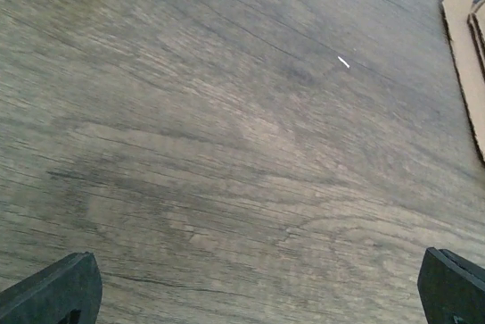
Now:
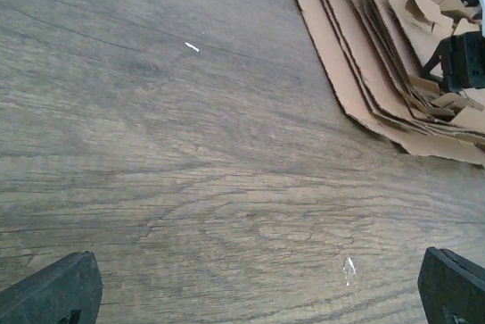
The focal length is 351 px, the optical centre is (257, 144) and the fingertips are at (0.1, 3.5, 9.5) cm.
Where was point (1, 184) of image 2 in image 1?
[178, 161]
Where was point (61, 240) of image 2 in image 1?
[216, 225]
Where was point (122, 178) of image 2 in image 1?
[270, 179]
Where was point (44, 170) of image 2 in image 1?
[210, 156]
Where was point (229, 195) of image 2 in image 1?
[360, 219]
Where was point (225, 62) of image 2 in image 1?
[371, 83]
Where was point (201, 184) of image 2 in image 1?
[337, 202]
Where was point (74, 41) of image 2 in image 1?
[246, 40]
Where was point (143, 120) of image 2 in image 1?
[294, 127]
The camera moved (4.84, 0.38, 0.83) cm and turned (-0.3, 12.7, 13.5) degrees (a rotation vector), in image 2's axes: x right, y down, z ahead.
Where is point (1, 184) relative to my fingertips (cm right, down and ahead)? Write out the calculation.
In image 1: (178, 161)
Lens distortion: small
Without the rotation = (178, 161) rotated by (0.3, -12.7, -13.5) degrees = (98, 189)
Parallax in x = 98 - 1 = 97 px
Pixels from centre = 98 - 257 = -159 px
Depth = (focal length × move right - pixels from centre × move ahead) / parallax = (351 × 4.84 - (-159) × 0.83) / 97 = (1698.84 - (-131.97)) / 97 = 1830.81 / 97 = 18.9 cm
Right of the camera ≈ -14.0 cm
Down from the camera ≈ 2.2 cm
Offset = (right, down, depth) - fingertips = (-14.0, 2.2, 18.9) - (0.1, 3.5, 9.5) = (-14.1, -1.3, 9.4) cm
If I closed now, would that point be between the fingertips? no
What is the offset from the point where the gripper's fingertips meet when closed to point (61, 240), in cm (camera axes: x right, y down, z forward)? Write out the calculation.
In image 1: (216, 225)
Lens distortion: small
Without the rotation = (216, 225) rotated by (0.3, -12.7, -13.5) degrees = (156, 244)
Parallax in x = 156 - 61 = 95 px
Pixels from centre = 156 - 257 = -101 px
Depth = (focal length × move right - pixels from centre × move ahead) / parallax = (351 × 4.84 - (-101) × 0.83) / 95 = (1698.84 - (-83.83)) / 95 = 1782.67 / 95 = 18.8 cm
Right of the camera ≈ -10.7 cm
Down from the camera ≈ 5.2 cm
Offset = (right, down, depth) - fingertips = (-10.7, 5.2, 18.8) - (0.1, 3.5, 9.5) = (-10.8, 1.7, 9.3) cm
If I closed now, would that point be between the fingertips? no
